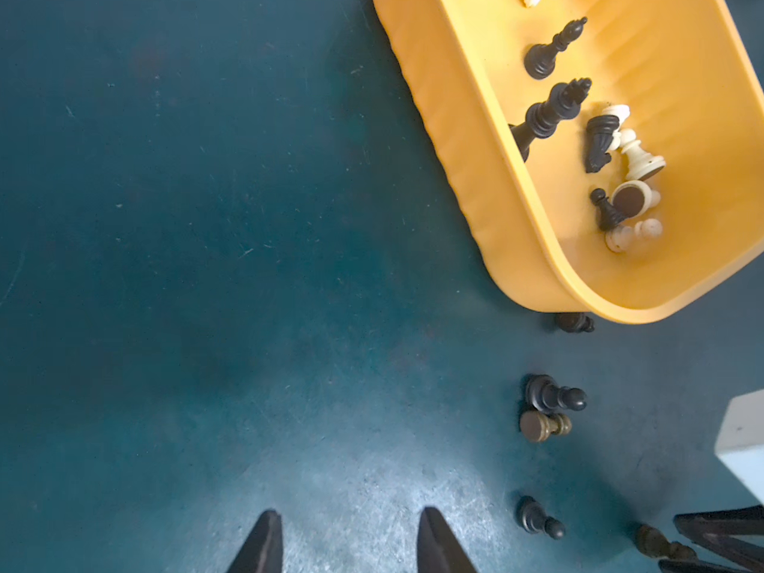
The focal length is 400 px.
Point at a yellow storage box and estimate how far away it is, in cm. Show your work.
Pixel: (474, 169)
Opposite edges: (445, 171), (743, 46)
Size in pixels = sqrt((743 - 445)^2 + (171 - 46)^2) = 323 px
Actual size ≈ 16.5 cm
Depth = focal length * actual size / size in pixels = 400 * 16.5 / 323 = 20.4 cm
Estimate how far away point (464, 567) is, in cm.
7.5
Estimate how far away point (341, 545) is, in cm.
19.5
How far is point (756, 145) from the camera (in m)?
0.21
